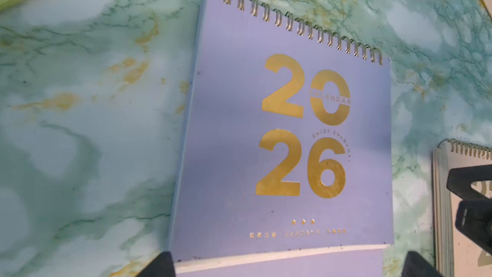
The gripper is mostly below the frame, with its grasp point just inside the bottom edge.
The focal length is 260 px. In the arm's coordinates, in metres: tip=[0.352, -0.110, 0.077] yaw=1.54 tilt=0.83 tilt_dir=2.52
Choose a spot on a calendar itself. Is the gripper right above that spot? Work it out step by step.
Calendar itself: at (285, 183)
Spot straight below the gripper: (232, 235)
Offset right in the picture ≈ 0.033 m
Offset up in the picture ≈ 0.025 m
Picture right, in the arm's axes = (cos(yaw), sin(yaw)) = (cos(1.54), sin(1.54)) = (0.031, 1.000)
Picture up, in the arm's axes = (-sin(yaw), cos(yaw)) = (-1.000, 0.031)
Move = offset right × picture right + offset up × picture up = 0.033 × (0.031, 1.000) + 0.025 × (-1.000, 0.031) = (-0.024, 0.034) m
Goal = tip + move = (0.352, -0.110) + (-0.024, 0.034) = (0.328, -0.076) m
Length of the move = √((-0.024)² + 0.034²) = 0.042 m
Lined up (within 0.02 m)? 0.042 ≥ 0.02, so no
